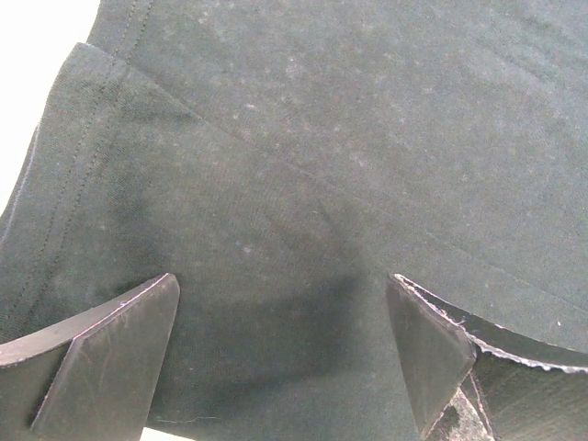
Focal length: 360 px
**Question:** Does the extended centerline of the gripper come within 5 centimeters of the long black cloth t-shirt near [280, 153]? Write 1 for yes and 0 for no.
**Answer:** 1

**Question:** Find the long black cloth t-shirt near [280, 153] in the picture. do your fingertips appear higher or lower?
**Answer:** The fingertips are lower in the picture.

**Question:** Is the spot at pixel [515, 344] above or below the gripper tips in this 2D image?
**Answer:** The spot at pixel [515, 344] appears below the gripper tips in the 2D image.

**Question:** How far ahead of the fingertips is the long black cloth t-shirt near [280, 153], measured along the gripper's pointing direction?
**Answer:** 2.2 inches along the approach axis.

